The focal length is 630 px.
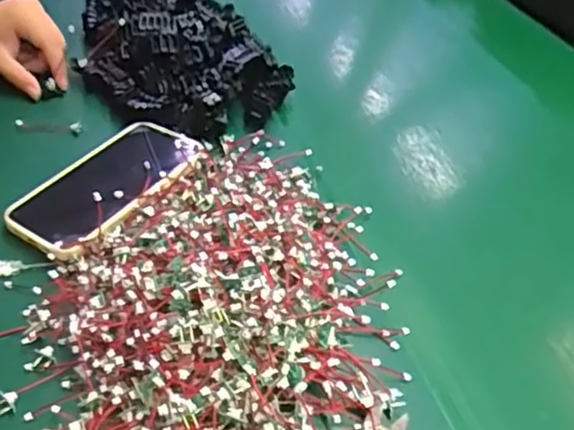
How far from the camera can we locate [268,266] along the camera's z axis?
411mm

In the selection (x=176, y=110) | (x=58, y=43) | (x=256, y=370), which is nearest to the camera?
(x=256, y=370)

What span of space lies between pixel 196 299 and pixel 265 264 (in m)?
0.054

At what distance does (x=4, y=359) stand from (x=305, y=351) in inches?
7.72

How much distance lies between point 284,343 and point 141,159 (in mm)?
236

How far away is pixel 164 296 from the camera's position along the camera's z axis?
37.9 centimetres

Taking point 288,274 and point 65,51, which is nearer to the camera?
point 288,274

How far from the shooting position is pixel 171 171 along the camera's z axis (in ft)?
1.708

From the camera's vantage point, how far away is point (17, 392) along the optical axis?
360 millimetres

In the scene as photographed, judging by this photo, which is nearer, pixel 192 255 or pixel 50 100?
pixel 192 255

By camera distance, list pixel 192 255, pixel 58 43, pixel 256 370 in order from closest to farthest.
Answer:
pixel 256 370 < pixel 192 255 < pixel 58 43

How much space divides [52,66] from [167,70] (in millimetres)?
124

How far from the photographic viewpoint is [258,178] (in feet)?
1.626

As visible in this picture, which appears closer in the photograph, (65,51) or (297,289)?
(297,289)

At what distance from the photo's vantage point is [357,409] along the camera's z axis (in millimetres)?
379

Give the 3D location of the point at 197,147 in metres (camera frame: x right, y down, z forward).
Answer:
(-0.079, -0.057, 0.554)

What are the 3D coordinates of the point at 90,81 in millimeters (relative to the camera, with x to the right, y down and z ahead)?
(-199, -134, 638)

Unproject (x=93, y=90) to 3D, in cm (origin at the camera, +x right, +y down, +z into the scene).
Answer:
(-19.5, -12.4, 63.4)

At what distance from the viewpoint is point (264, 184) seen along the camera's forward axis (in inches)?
19.45

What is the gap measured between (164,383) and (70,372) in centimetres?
7.4

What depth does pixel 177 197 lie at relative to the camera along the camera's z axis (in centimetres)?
48.5

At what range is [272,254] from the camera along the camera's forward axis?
41.7 cm

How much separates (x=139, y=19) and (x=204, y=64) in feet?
0.341
